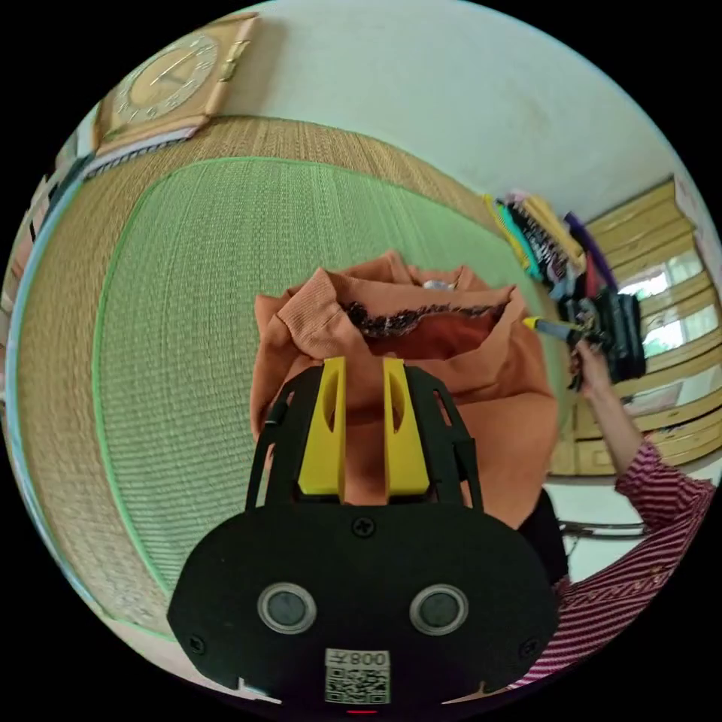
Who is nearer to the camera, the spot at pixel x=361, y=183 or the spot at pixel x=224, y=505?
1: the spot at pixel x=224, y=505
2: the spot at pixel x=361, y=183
1

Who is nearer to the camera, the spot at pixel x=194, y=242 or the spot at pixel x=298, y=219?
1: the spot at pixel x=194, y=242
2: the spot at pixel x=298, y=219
1

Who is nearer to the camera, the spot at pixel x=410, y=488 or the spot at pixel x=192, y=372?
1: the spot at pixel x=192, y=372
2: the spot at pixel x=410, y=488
2

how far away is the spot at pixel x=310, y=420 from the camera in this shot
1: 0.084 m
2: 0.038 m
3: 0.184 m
1

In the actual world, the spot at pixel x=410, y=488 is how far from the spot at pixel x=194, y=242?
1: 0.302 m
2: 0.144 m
1

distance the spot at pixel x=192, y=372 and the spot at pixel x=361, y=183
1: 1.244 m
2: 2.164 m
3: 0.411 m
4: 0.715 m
3

